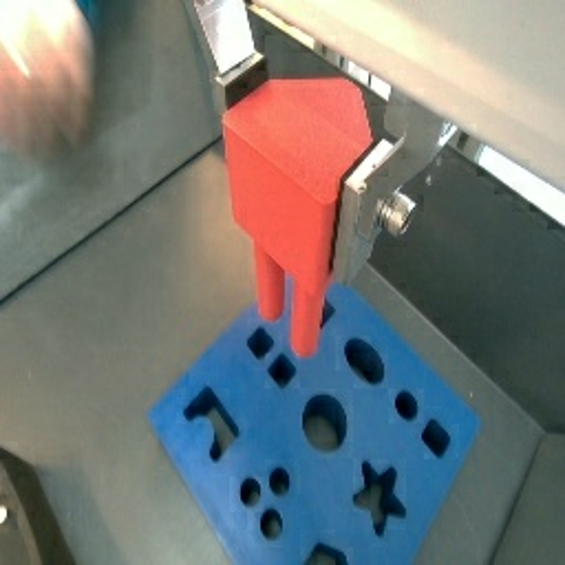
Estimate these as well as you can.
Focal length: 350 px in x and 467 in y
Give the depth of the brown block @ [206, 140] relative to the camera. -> Not in the image.
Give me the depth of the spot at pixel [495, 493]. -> 35 cm.
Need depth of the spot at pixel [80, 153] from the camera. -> 46 cm.
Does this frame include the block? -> Yes.
